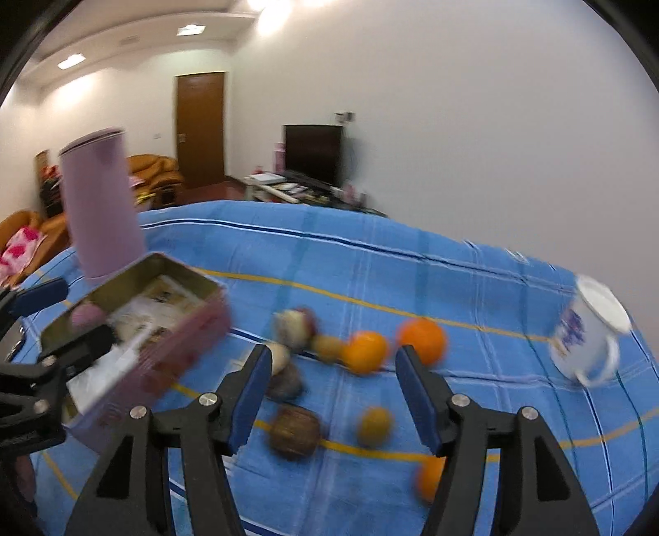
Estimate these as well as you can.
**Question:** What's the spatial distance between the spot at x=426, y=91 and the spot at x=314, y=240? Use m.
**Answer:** Just about 1.311 m.

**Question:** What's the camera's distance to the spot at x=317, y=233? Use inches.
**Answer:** Looks like 12.8 in.

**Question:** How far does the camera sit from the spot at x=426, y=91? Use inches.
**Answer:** 39.5 in or so.

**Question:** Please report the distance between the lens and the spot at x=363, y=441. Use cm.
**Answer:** Its depth is about 14.8 cm.

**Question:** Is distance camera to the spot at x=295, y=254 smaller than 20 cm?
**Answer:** no

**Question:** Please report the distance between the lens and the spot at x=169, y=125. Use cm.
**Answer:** That's 278.0 cm.

